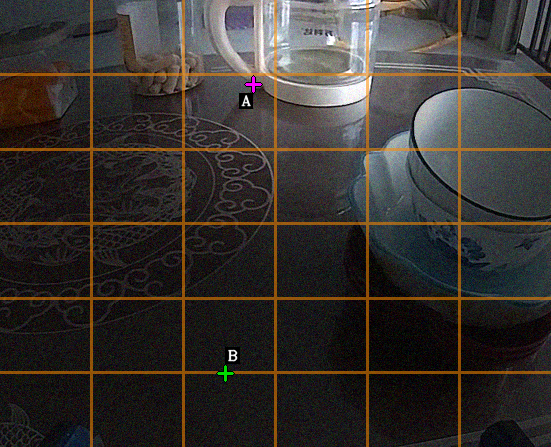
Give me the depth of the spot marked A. around 0.60 meters
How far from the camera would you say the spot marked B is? around 0.29 meters
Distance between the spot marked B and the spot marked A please around 0.41 meters
